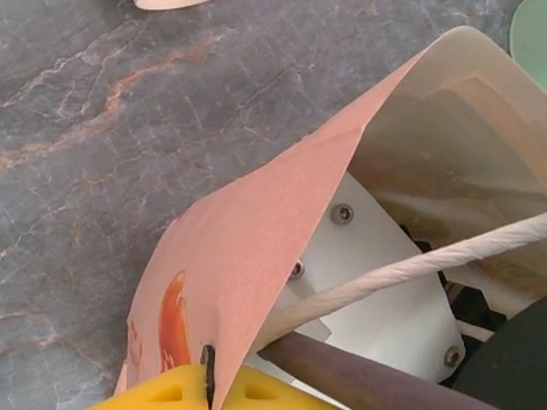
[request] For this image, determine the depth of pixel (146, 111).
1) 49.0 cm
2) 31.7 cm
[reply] 2
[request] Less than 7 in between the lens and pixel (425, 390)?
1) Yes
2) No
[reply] 1
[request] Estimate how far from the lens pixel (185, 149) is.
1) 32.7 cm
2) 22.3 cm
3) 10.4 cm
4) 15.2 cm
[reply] 1
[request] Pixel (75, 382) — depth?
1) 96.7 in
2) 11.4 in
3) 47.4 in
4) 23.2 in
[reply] 2
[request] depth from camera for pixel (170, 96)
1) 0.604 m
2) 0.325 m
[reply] 2
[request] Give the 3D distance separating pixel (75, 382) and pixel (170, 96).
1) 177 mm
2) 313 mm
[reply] 1
